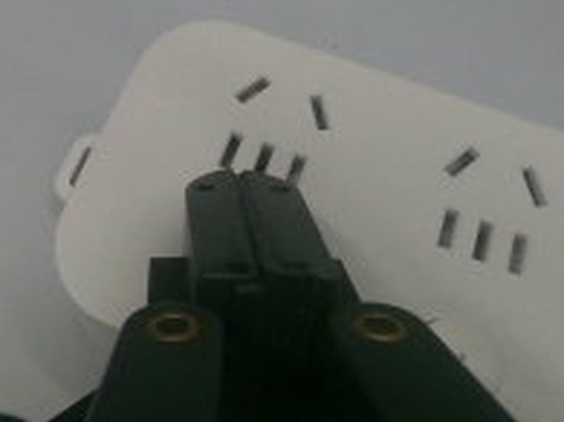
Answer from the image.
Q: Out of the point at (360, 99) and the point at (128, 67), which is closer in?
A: The point at (360, 99)
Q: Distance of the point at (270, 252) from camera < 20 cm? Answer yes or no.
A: Yes
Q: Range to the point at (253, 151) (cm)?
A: 12.0 cm
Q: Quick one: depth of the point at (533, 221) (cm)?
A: 12.4 cm
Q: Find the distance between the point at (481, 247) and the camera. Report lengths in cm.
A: 12.2 cm
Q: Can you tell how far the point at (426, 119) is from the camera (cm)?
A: 12.8 cm
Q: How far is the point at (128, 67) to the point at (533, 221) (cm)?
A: 9.8 cm
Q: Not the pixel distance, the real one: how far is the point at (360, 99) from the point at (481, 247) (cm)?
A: 3.5 cm
